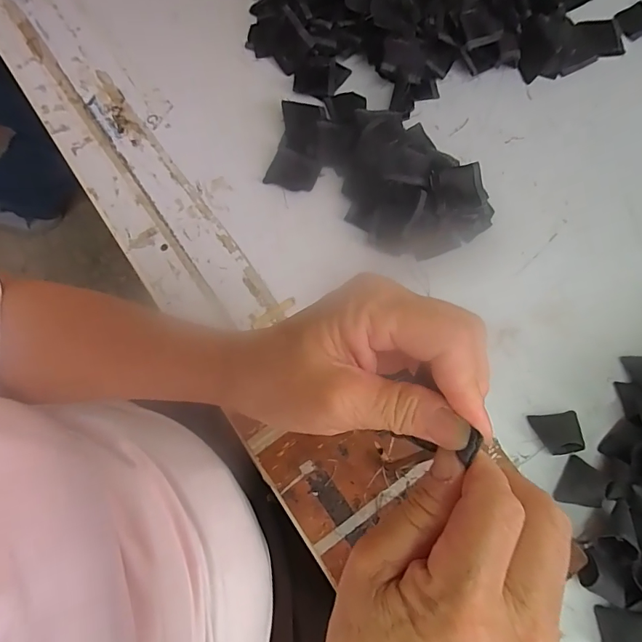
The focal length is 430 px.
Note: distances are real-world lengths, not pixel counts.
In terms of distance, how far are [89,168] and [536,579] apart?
54.5 centimetres

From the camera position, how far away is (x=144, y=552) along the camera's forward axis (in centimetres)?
25.1

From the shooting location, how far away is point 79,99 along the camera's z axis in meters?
0.521

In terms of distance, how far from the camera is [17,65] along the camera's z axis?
54.2 centimetres

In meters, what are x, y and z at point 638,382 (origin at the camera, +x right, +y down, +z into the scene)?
(0.296, 0.057, 0.389)

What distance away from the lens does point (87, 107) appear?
0.517 m

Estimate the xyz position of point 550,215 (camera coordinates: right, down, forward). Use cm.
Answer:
(24.7, -11.3, 45.5)

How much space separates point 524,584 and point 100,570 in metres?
0.198

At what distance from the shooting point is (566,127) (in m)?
0.491

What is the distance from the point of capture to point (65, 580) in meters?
0.194

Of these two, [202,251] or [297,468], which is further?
[202,251]

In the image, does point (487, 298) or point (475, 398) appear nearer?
point (475, 398)

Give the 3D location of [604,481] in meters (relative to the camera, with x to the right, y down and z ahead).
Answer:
(0.235, 0.133, 0.344)

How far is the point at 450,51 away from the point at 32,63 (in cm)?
50.7

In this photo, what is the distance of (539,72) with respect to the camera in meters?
0.494

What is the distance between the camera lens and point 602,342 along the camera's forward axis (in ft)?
1.332

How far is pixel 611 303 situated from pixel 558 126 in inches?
8.76

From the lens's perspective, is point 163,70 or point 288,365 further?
point 163,70

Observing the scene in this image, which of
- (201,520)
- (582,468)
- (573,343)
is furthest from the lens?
(573,343)

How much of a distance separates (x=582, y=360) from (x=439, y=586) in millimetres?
348

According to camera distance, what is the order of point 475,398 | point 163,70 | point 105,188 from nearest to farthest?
point 475,398, point 105,188, point 163,70

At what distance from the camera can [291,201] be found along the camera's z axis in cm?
46.3

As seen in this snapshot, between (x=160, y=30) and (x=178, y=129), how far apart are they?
0.495 ft
